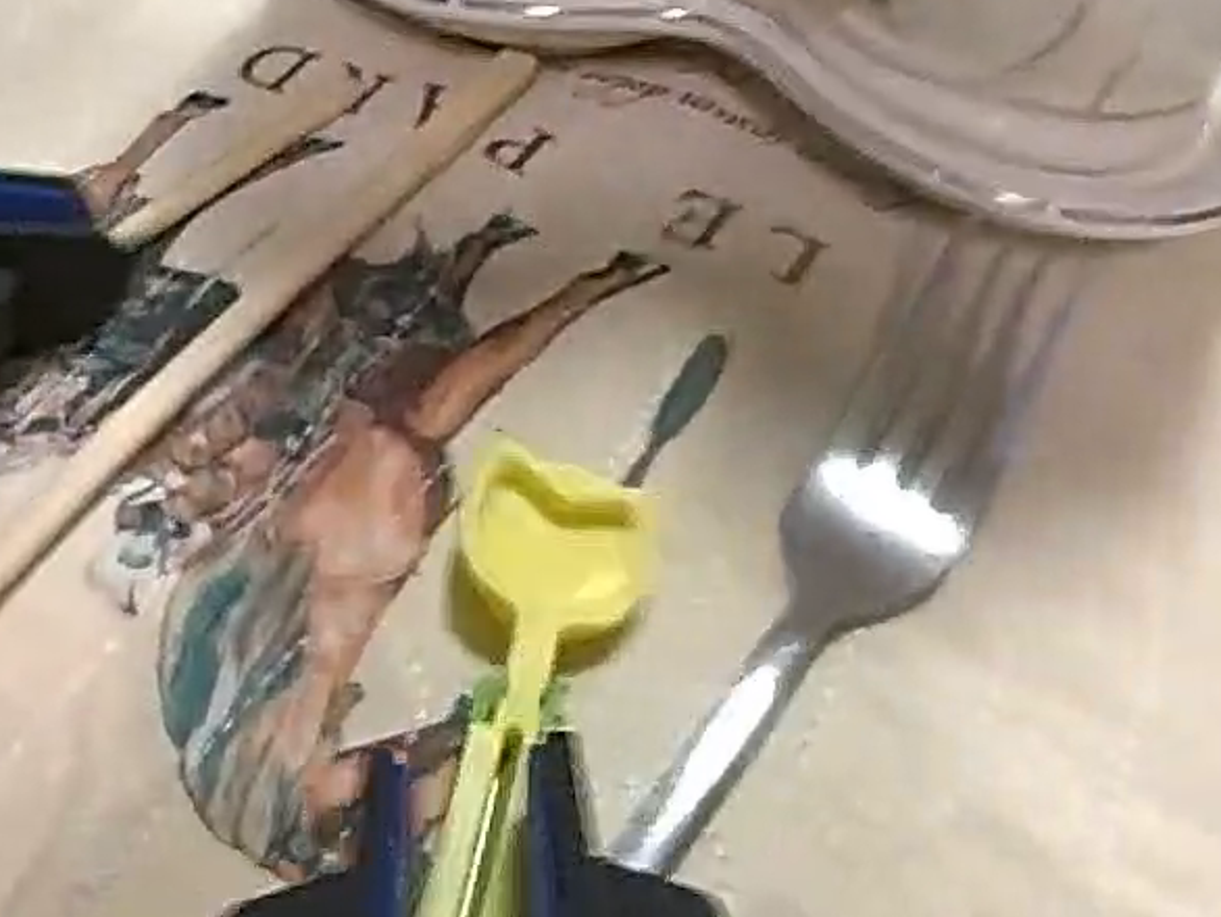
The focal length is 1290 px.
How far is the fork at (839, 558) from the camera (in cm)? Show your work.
Actual size ~ 2.0 cm
Edge pixels: (780, 525), (918, 603)
Size in pixels = sqrt((918 - 780)**2 + (603 - 525)**2) = 159 px
Depth = focal length * actual size / size in pixels = 1290 * 2.0 / 159 = 16.2 cm
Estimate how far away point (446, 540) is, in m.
0.159
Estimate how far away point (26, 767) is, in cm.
13.8
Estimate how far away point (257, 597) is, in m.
0.153
